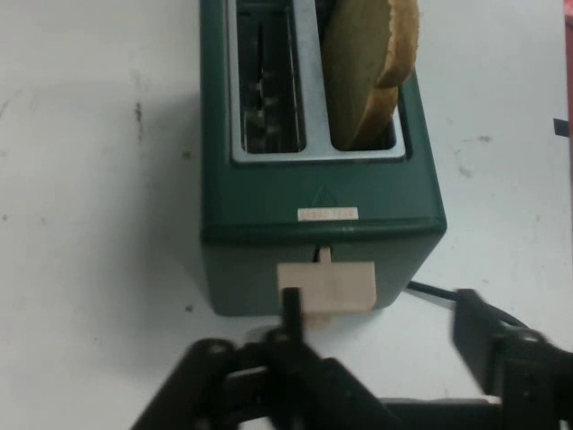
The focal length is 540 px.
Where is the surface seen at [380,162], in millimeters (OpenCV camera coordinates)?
(50, -28, 290)

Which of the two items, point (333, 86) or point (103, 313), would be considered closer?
point (333, 86)

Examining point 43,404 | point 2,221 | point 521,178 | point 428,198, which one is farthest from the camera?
point 521,178

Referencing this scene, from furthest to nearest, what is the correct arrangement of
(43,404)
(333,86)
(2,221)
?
(2,221) → (43,404) → (333,86)

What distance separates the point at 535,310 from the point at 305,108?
26.2cm

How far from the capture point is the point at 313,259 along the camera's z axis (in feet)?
0.967

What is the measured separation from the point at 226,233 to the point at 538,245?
0.985 ft

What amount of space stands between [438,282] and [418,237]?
168mm

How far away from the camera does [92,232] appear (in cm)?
43.6

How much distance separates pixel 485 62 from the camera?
0.533m

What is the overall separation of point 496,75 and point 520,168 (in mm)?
102

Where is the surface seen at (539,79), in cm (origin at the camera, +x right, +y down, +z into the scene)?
(24.1, -13.0, 52.7)

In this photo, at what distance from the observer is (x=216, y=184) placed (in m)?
0.280

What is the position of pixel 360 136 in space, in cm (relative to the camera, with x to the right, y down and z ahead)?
(4.2, -4.5, 31.0)

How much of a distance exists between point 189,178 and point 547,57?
0.367 m

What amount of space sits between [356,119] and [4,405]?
30.6 cm

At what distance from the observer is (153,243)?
17.13 inches

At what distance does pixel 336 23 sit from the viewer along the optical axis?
1.108 feet

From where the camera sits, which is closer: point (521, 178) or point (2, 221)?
point (2, 221)

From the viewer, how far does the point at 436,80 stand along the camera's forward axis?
520 mm

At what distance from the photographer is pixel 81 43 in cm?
51.3

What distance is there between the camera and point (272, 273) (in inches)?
12.43

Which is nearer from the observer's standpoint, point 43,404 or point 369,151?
point 369,151
